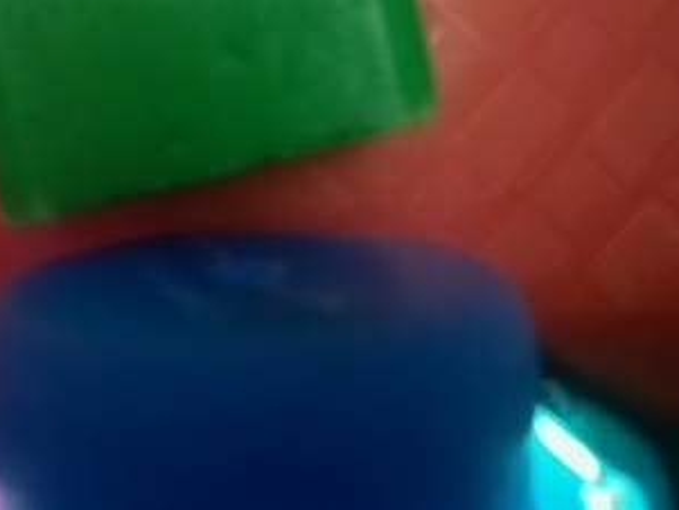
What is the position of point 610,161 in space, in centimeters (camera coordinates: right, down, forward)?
(2.5, -0.9, 7.2)

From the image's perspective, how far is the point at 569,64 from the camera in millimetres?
69

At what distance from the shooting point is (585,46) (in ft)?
0.23

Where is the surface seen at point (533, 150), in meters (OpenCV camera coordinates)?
(0.018, -0.010, 0.070)

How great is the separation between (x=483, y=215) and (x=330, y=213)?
1.4 cm

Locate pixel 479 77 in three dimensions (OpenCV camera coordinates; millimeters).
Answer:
(13, -16, 68)

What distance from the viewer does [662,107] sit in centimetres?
7.1

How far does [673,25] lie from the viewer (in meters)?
0.07

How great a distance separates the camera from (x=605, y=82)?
7.0 centimetres

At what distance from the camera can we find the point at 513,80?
6.8cm

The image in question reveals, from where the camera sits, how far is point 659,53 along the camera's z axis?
0.07 meters

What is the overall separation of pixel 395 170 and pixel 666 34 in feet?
0.09

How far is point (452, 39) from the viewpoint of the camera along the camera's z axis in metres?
0.07

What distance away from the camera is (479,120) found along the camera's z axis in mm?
68
